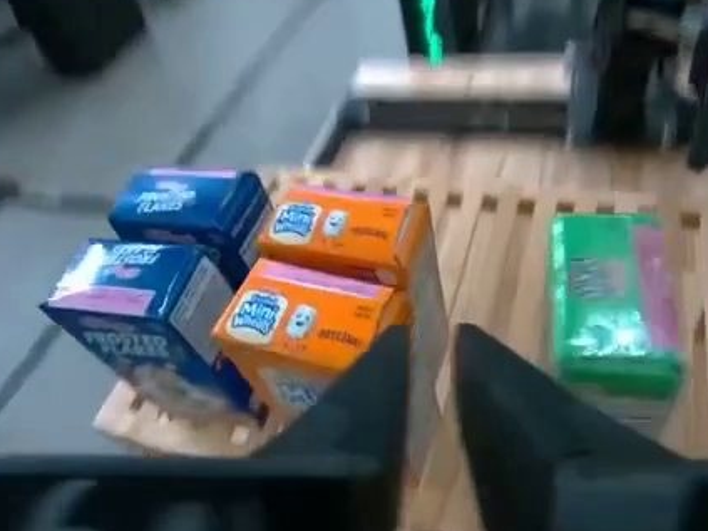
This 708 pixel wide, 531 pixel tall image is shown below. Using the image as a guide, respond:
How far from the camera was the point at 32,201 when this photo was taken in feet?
8.024

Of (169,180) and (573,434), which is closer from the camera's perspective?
(573,434)

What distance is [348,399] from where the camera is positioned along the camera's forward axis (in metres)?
0.072

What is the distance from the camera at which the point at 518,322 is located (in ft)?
1.067

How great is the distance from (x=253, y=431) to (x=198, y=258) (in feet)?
0.403

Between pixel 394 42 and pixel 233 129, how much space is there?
0.899 metres

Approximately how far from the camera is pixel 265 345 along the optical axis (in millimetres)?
208

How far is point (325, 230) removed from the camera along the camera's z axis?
0.770ft

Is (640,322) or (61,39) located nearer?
(640,322)

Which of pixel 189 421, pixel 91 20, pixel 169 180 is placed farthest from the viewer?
pixel 91 20

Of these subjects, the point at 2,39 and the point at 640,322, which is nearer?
the point at 640,322

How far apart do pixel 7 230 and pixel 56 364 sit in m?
0.893

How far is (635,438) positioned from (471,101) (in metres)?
0.738

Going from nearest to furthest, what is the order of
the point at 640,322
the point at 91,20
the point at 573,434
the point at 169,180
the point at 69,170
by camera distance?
the point at 573,434, the point at 640,322, the point at 169,180, the point at 69,170, the point at 91,20

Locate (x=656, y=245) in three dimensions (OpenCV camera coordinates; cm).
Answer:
(11.6, -0.8, 20.0)

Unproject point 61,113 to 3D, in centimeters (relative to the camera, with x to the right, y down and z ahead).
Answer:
(-152.5, -79.7, 290.0)

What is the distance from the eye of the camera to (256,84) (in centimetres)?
266.3

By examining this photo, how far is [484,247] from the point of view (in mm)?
370

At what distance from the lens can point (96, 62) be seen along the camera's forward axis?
302.6cm

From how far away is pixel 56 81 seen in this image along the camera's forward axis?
3.148 metres

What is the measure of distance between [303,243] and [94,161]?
8.605 feet

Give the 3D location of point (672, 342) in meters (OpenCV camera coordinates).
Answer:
(0.106, 0.026, 0.173)

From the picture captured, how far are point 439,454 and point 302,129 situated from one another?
2.176 m
